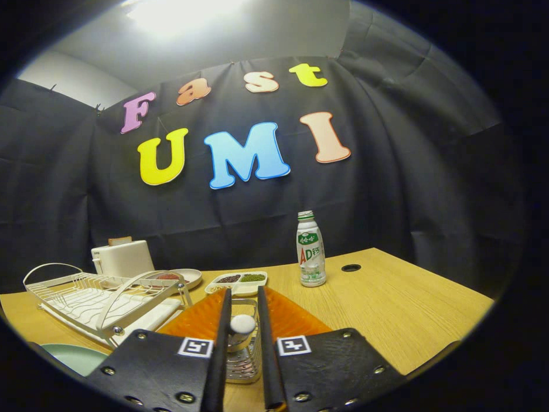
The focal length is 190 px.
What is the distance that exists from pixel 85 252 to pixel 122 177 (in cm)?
57.1

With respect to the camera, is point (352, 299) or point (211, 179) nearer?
point (352, 299)

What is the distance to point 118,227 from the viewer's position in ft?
2.417

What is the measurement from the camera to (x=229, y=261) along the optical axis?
738 millimetres

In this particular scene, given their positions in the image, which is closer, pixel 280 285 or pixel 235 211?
pixel 280 285

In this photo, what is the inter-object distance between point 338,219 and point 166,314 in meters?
0.686

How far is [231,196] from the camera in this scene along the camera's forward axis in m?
0.759

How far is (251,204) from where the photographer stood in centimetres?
75.7

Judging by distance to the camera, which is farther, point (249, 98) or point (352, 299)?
point (249, 98)

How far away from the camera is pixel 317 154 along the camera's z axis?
76.9 centimetres

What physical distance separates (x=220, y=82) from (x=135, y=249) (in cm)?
102.5

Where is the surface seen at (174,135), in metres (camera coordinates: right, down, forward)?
(-0.470, -0.404, 0.781)

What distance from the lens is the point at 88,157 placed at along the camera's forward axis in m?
0.745

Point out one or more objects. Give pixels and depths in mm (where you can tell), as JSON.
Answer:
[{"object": "orange mat", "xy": [288, 320], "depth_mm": 89}, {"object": "pale wooden table", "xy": [394, 305], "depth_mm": 227}, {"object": "wire mesh basket", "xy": [242, 358]}, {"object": "white wire dish rack", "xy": [101, 300]}, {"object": "spoon", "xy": [242, 325], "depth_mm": 87}]

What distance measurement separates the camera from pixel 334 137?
77.5 cm

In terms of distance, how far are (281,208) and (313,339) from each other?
69.5cm

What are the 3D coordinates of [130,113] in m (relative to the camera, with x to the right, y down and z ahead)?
(-0.847, -0.675, 0.796)

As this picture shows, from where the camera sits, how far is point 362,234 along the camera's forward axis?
0.738 meters
